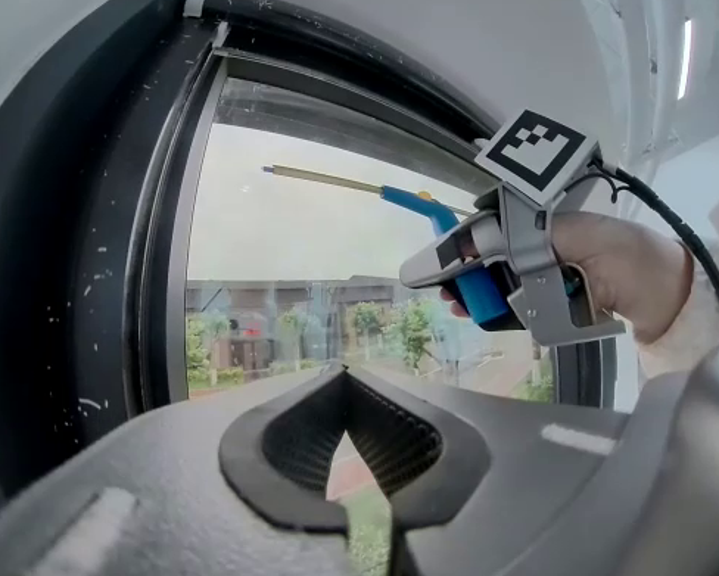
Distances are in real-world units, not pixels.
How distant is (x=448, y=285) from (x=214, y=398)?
0.631 feet

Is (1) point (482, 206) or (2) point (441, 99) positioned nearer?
(1) point (482, 206)

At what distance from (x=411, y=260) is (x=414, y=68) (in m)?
0.207

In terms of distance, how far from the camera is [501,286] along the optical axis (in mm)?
169

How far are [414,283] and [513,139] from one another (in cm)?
13.8

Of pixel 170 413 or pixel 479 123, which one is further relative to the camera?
pixel 479 123

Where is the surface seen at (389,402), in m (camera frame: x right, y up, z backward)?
(0.012, -0.043, -0.080)

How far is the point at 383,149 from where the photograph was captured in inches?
11.61

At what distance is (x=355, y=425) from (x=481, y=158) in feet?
0.616

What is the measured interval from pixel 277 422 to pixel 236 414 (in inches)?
0.57

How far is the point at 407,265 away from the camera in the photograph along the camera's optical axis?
20.1 cm

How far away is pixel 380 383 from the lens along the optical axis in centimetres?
9.3

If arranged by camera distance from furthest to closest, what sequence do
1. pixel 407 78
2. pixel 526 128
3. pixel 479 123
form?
1. pixel 479 123
2. pixel 407 78
3. pixel 526 128

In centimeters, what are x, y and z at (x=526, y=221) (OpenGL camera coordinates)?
(10.9, 4.0, -12.3)

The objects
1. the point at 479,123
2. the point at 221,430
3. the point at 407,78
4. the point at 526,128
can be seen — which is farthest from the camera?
the point at 479,123

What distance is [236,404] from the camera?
0.228 ft

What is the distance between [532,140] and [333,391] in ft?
0.640

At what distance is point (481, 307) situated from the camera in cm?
17.5

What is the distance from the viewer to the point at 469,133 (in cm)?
25.3

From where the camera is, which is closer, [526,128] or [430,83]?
[526,128]

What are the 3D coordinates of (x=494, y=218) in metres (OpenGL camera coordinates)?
(0.100, 0.049, -0.148)

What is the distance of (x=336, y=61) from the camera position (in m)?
0.142

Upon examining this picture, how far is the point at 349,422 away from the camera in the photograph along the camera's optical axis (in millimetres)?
104
